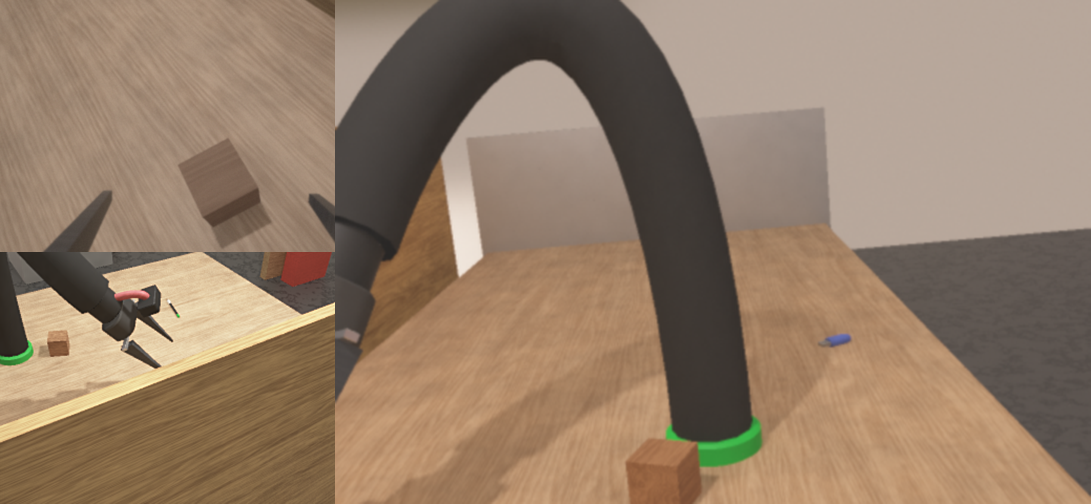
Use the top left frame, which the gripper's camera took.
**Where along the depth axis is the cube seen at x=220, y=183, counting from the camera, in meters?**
0.188

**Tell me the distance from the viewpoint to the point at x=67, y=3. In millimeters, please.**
384

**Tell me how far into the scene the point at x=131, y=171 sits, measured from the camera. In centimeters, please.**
25.4

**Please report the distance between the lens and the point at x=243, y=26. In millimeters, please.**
287

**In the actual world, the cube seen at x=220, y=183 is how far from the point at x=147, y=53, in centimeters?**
16.8

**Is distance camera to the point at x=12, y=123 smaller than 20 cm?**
no

